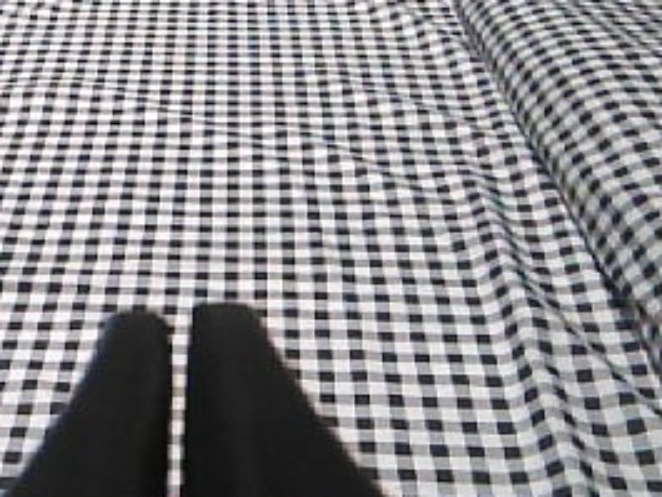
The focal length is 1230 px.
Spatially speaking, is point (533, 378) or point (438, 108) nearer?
point (533, 378)

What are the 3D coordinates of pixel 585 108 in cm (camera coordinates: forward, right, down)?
(98.4, 19.6, -11.0)

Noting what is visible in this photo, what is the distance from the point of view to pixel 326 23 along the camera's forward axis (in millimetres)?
1243

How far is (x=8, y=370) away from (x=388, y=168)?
36.6 centimetres

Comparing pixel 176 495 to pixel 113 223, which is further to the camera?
pixel 113 223

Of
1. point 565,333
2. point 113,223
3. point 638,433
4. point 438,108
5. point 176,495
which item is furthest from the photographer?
point 438,108

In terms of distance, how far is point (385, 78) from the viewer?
3.756 ft

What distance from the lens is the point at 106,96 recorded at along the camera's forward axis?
110.7 cm

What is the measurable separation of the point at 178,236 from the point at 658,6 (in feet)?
1.69

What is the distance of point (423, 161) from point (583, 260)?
0.17 meters

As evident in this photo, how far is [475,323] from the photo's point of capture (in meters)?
0.86

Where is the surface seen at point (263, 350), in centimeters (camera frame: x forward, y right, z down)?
(10.7, -0.6, 0.9)

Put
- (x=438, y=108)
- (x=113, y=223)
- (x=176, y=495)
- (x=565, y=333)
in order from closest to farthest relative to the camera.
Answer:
(x=176, y=495) → (x=565, y=333) → (x=113, y=223) → (x=438, y=108)

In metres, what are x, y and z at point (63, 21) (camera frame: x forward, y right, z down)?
(1.241, -0.275, -0.233)

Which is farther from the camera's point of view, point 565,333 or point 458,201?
point 458,201

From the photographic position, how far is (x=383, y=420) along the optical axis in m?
0.78

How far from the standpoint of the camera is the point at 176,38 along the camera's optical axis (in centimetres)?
121.1

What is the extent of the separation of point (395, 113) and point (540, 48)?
13.5 cm

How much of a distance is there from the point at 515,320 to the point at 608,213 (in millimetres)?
115

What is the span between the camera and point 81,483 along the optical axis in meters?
0.09

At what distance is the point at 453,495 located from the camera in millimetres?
734

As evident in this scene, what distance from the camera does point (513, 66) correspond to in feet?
3.62

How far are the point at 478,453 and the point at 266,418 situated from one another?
0.68m
